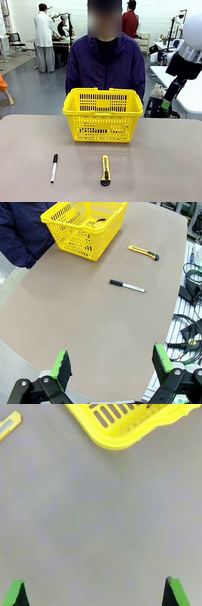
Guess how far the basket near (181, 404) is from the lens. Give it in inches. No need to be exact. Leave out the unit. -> 9
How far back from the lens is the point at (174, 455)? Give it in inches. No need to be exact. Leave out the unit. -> 17
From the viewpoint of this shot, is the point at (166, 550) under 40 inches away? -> Yes
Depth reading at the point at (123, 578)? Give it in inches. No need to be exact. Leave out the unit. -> 17
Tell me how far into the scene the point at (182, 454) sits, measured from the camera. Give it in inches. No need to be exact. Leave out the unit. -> 17
